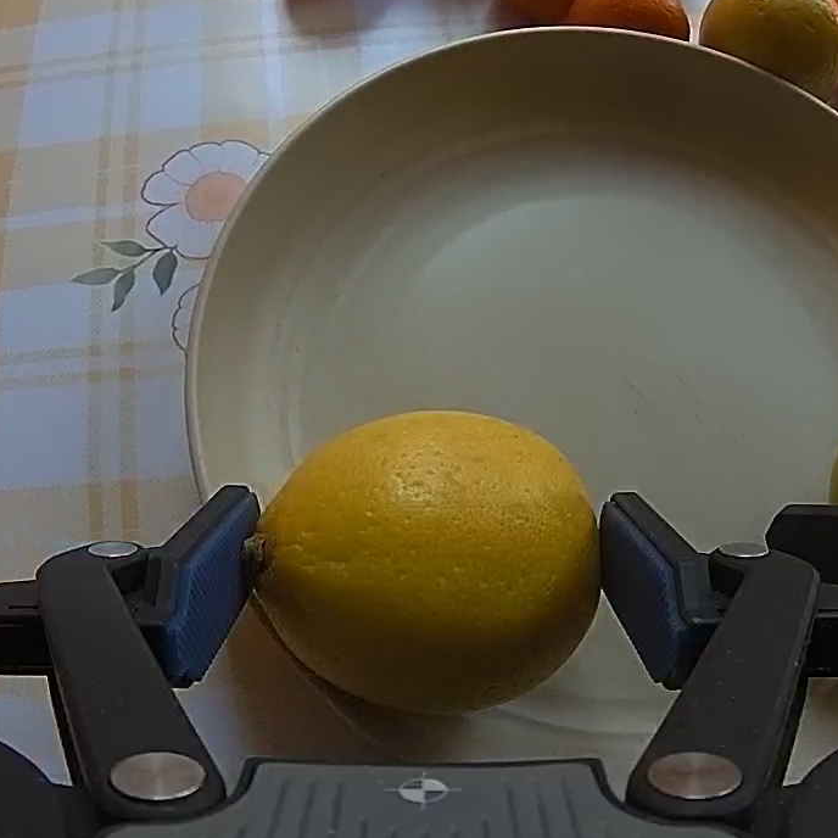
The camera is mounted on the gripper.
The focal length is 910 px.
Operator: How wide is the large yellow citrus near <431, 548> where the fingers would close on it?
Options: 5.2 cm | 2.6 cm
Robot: 5.2 cm
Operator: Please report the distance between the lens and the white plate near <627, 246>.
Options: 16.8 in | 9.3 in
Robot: 9.3 in
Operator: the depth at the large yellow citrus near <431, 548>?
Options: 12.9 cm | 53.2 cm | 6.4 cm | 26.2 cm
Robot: 12.9 cm
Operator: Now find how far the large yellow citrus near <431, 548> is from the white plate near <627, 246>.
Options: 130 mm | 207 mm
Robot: 130 mm
